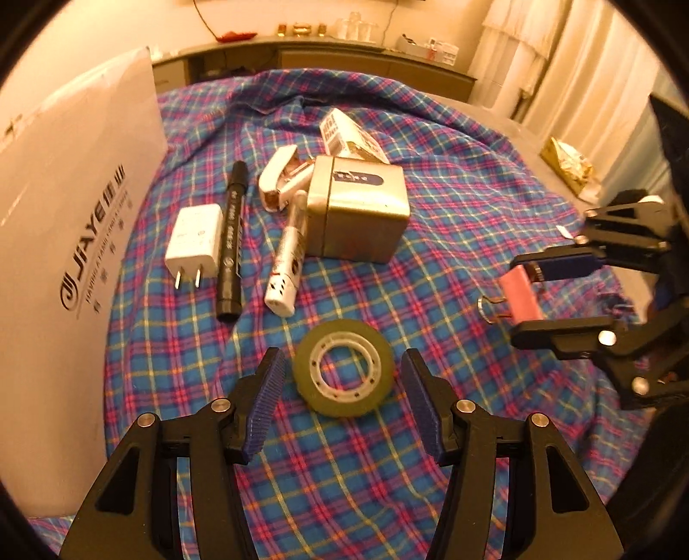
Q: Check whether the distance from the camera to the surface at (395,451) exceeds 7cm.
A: yes
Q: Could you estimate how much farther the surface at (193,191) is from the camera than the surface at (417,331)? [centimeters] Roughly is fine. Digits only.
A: 4
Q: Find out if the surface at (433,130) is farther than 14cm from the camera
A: yes
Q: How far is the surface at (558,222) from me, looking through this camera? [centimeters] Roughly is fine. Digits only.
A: 24
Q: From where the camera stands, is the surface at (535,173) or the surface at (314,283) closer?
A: surface at (314,283)
